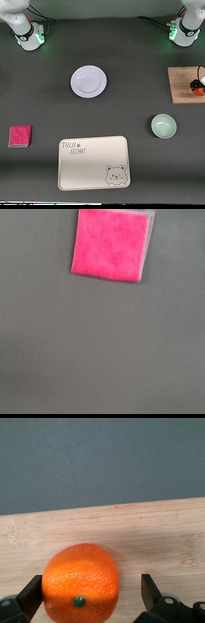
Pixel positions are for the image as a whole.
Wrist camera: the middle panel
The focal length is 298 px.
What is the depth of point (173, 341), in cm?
54.1
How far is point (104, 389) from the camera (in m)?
0.573
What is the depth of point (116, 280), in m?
0.521
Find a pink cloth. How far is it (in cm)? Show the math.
Location: (112, 240)
Edge pixels: (76, 234), (148, 246)
Size in pixels = √((148 - 76)² + (246 - 234)²) = 73 px
True size ≈ 12.3 cm
Distance from the camera = focal length × true size / size in pixels = 298 × 12.3 / 73 = 50.2 cm
